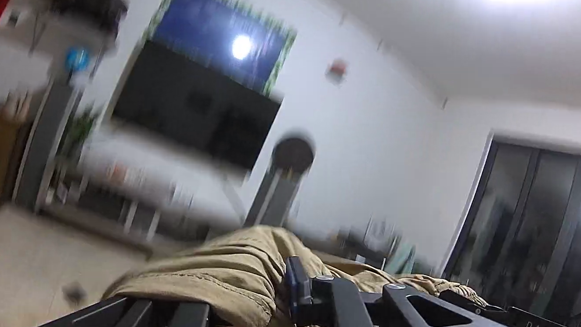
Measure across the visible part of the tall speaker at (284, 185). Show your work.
Actual span: about 29.5 cm
Opposite edges: (263, 177), (297, 190)
Span in pixels = sqrt((297 - 263)^2 + (190 - 177)^2) = 36 px
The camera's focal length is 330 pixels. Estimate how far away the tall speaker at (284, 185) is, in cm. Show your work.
Depth = focal length * actual span / span in pixels = 330 * 29.5 / 36 = 270.4 cm
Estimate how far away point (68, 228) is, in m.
1.98
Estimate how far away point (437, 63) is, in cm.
295.1
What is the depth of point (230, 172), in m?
2.59
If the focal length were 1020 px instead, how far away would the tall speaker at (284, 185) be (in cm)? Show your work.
Depth = focal length * actual span / span in pixels = 1020 * 29.5 / 36 = 835.8 cm
